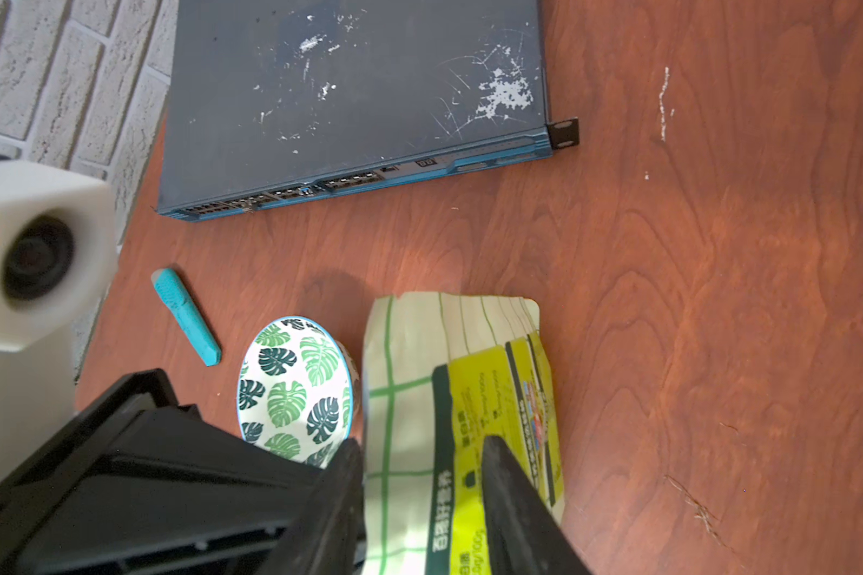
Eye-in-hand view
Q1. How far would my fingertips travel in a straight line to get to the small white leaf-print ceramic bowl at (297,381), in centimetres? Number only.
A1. 29.2

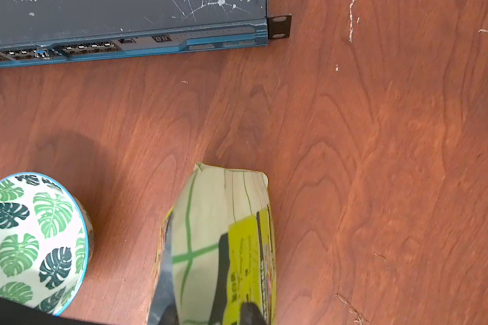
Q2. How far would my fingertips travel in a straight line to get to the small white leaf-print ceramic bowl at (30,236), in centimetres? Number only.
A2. 29.8

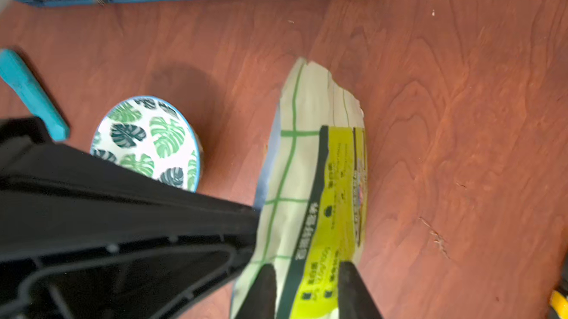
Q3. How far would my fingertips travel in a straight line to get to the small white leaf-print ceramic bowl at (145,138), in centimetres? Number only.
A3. 29.7

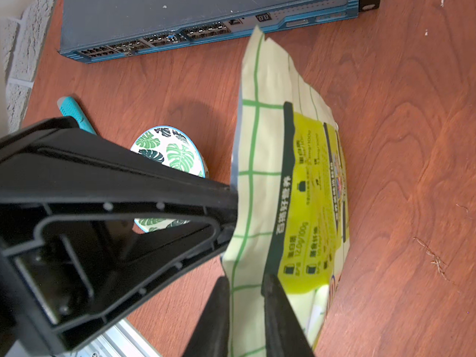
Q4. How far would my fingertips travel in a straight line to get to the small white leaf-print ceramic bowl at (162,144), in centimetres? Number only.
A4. 25.9

